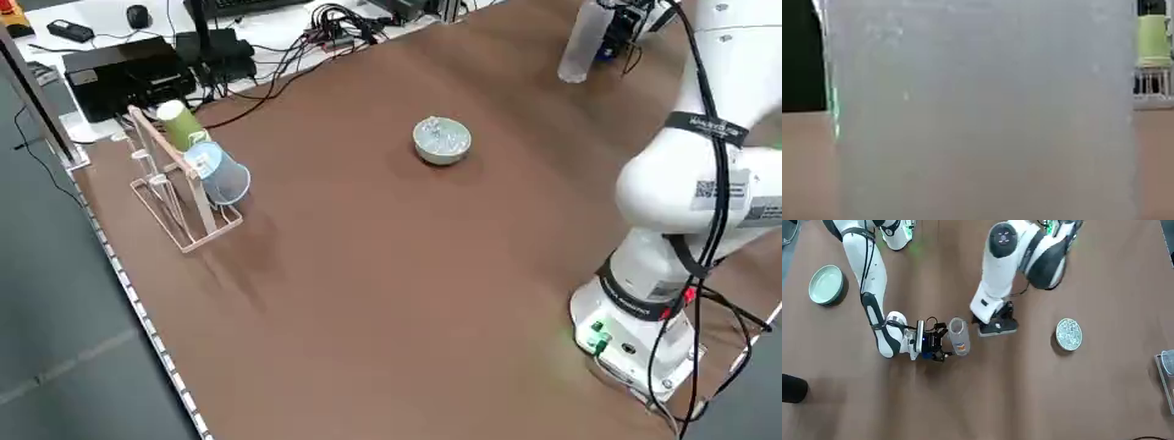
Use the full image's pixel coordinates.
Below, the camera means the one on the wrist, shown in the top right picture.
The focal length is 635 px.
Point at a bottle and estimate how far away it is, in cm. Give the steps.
Location: (985, 90)
Edges: (834, 89), (1131, 86)
Size in pixels = √((1131 - 834)² + (89 - 86)²) = 297 px
Real size ≈ 5.5 cm
Distance from the camera = focal length · real size / size in pixels = 635 · 5.5 / 297 = 11.8 cm
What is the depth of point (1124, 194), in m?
0.118
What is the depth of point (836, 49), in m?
0.114
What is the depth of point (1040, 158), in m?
0.110
